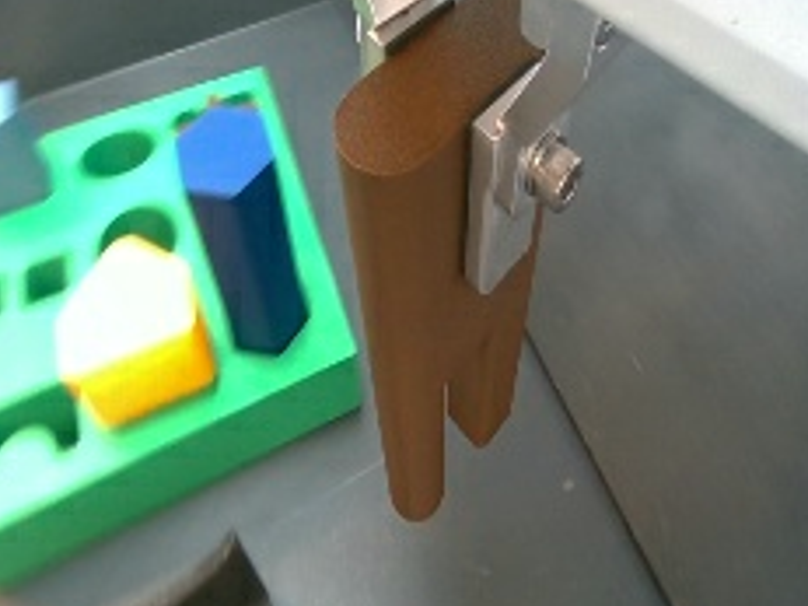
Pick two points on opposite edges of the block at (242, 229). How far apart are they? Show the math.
Physical span ≈ 4.0 cm
Edge pixels: (202, 238), (284, 220)
Span in the image = √((284 - 202)² + (238 - 220)²) = 84 px
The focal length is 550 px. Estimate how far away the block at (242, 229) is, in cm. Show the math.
Distance from the camera = focal length × physical span / span in the image = 550 × 4.0 / 84 = 26.2 cm
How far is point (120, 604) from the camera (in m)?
0.310
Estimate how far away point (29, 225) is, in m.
0.366
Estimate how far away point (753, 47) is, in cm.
6.4
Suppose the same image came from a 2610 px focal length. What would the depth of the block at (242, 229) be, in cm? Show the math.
Distance from the camera = focal length × physical span / span in the image = 2610 × 4.0 / 84 = 124.3 cm
